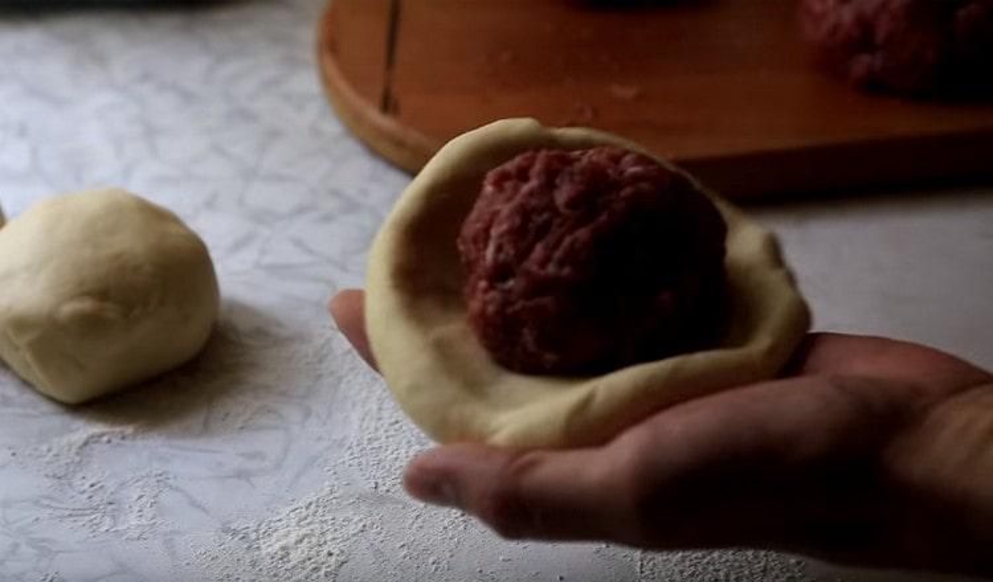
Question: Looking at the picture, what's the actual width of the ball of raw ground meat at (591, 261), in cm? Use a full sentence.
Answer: The width across the ball of raw ground meat at (591, 261) works out to 6.9 centimeters.

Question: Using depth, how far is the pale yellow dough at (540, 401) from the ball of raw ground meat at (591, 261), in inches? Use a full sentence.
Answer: The estimated distance from the ball of raw ground meat at (591, 261) to the pale yellow dough at (540, 401) is 1.6 inches.

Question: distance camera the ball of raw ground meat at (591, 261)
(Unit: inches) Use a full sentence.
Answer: The ball of raw ground meat at (591, 261) has a depth from the camera of 18.1 inches.

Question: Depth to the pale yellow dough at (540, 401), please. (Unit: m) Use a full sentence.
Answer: The pale yellow dough at (540, 401) has a depth from the camera of 0.465 meters.

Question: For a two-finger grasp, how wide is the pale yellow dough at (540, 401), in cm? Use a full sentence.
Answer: For the pale yellow dough at (540, 401), the width is 11.6 centimeters.

